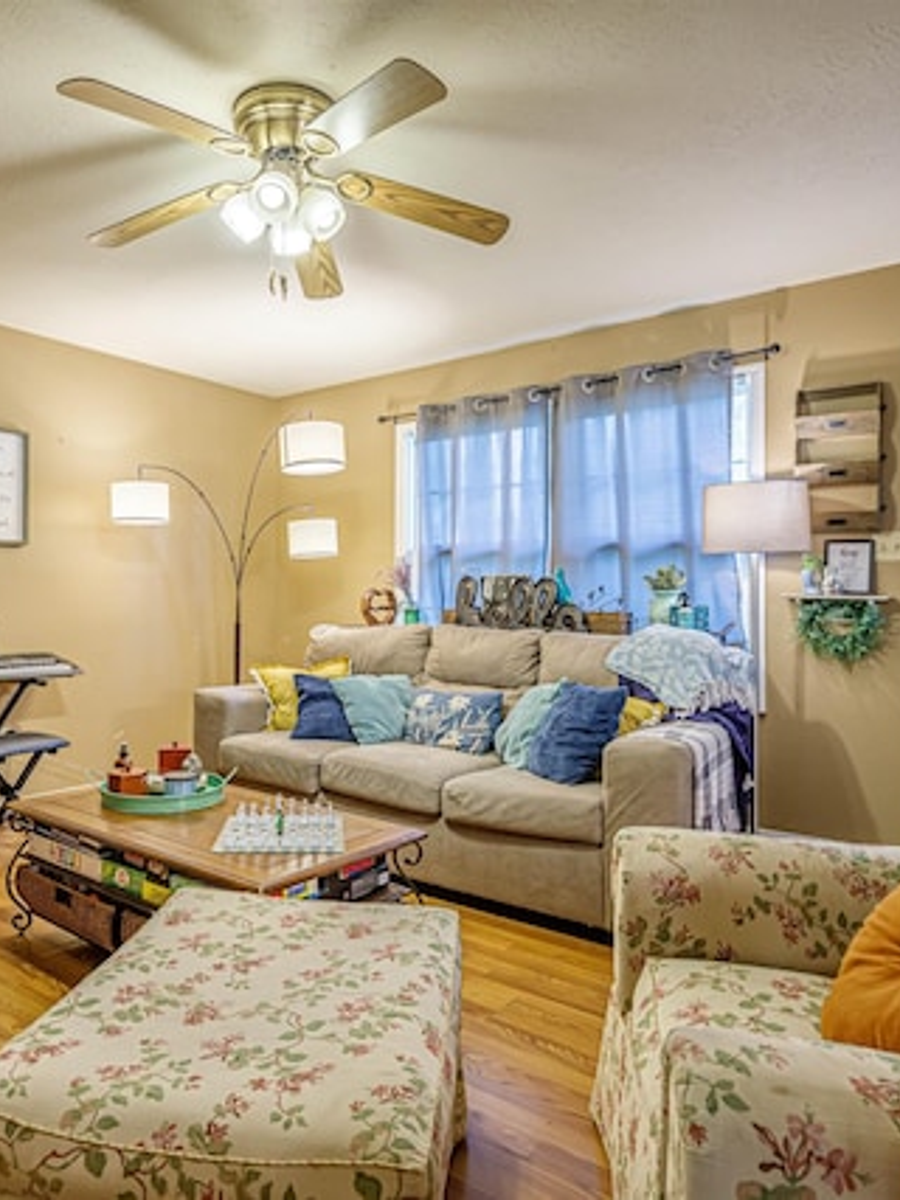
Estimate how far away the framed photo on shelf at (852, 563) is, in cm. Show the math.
Opposite edges: (849, 537), (849, 594)
Actual size ≈ 22.4 cm
Size in the image = 594 - 537 = 57 px
Focal length ≈ 850 px
Distance from the camera = focal length · actual size / size in the image = 850 · 22.4 / 57 = 334.0 cm
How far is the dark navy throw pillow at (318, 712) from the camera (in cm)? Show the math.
Opposite edges: (322, 677), (322, 741)
Actual size ≈ 28.1 cm
Size in the image = 741 - 677 = 64 px
Distance from the camera = focal length · actual size / size in the image = 850 · 28.1 / 64 = 373.2 cm
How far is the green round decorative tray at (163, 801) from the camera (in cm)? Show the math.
Opposite edges: (101, 804), (224, 791)
Actual size ≈ 37.2 cm
Size in the image = √((224 - 101)² + (804 - 791)²) = 124 px
Distance from the camera = focal length · actual size / size in the image = 850 · 37.2 / 124 = 255.0 cm
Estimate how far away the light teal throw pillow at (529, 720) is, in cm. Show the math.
Opposite edges: (548, 683), (508, 766)
Actual size ≈ 35.4 cm
Size in the image = √((548 - 508)² + (766 - 683)²) = 92 px
Distance from the camera = focal length · actual size / size in the image = 850 · 35.4 / 92 = 327.1 cm
